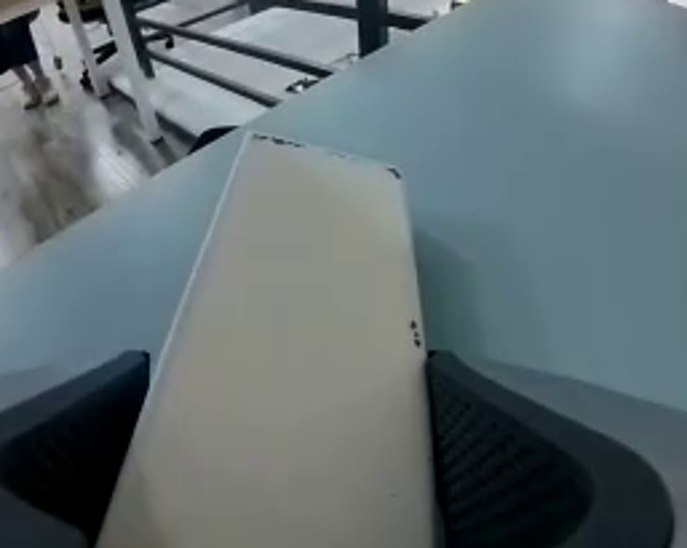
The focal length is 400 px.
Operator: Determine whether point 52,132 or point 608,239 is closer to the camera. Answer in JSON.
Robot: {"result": "point 608,239"}
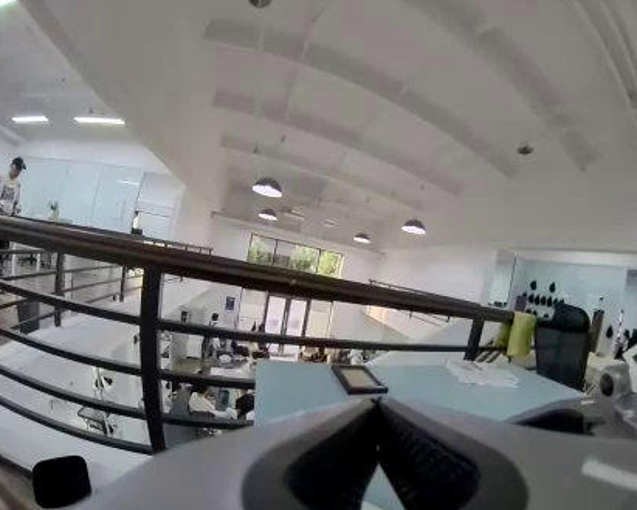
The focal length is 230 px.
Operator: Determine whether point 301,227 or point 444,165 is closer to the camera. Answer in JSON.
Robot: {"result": "point 444,165"}
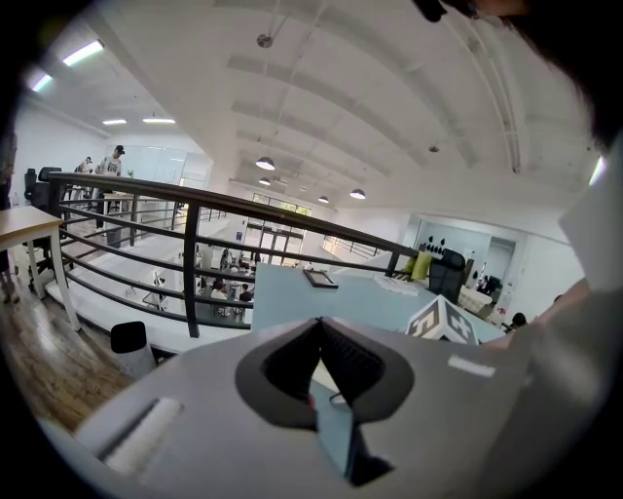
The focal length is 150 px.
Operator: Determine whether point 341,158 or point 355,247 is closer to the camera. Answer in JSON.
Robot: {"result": "point 341,158"}
